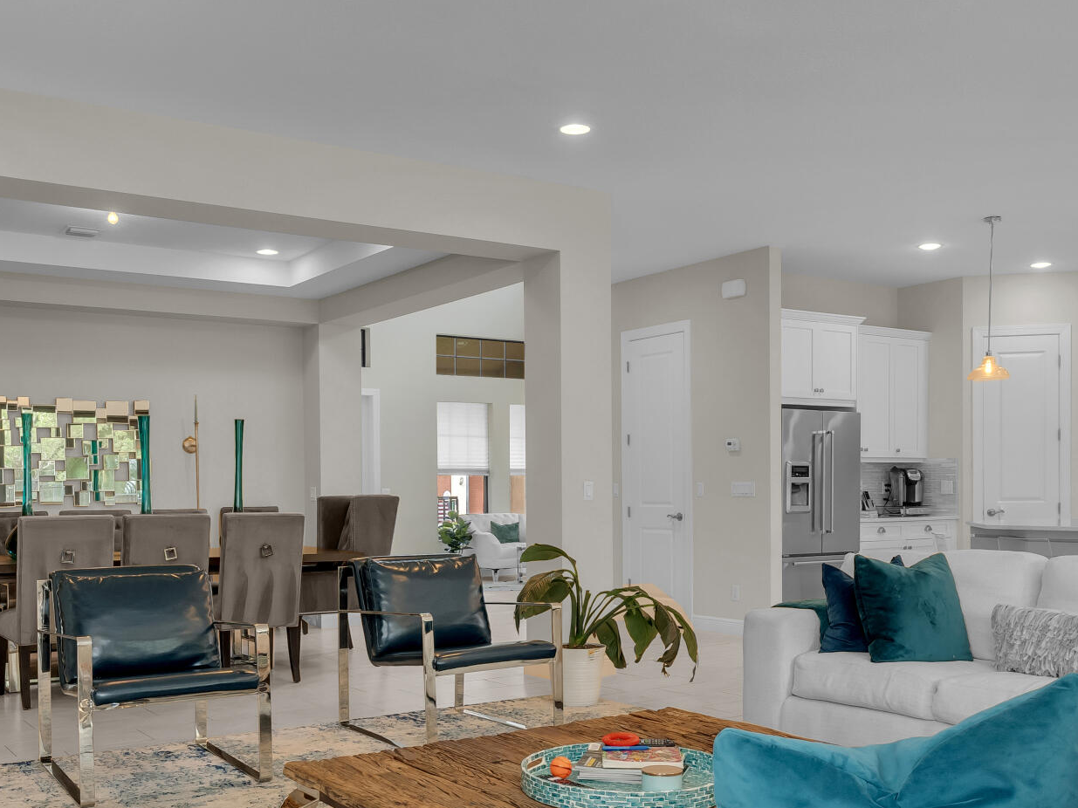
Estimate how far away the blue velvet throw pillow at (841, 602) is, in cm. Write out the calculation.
Opposite edges: (828, 563), (828, 652)
True size ≈ 34.4 cm
Apparent size = 652 - 563 = 89 px
Focal length ≈ 1210 px
Distance = focal length · true size / apparent size = 1210 · 34.4 / 89 = 467.7 cm
